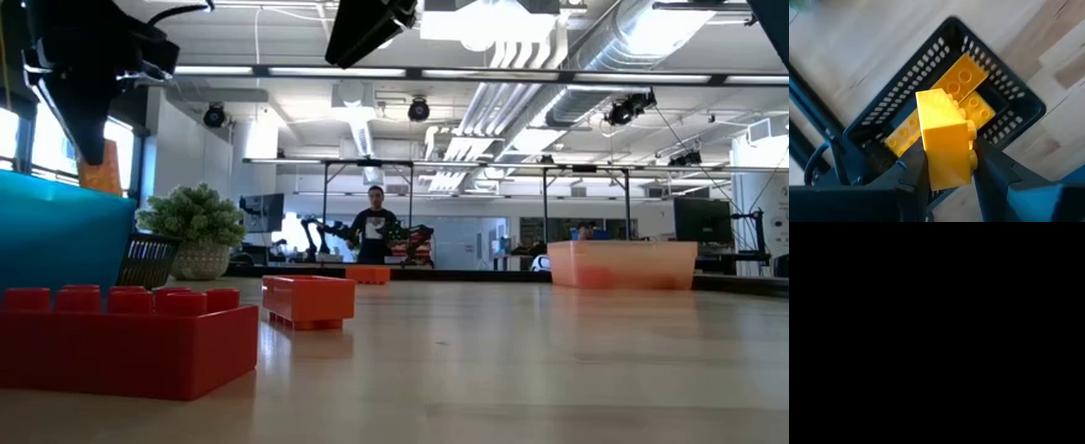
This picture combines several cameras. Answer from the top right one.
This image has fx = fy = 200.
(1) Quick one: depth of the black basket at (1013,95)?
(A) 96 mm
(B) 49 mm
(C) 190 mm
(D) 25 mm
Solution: (C)
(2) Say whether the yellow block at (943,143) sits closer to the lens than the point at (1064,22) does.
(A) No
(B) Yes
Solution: (B)
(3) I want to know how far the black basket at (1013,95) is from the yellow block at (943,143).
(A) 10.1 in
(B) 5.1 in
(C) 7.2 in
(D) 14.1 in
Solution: (B)
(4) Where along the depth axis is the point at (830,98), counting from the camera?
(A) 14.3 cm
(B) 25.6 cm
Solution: (B)
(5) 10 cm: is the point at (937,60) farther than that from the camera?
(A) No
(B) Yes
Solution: (B)
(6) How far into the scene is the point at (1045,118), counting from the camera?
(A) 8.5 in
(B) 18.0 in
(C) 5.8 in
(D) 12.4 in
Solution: (A)
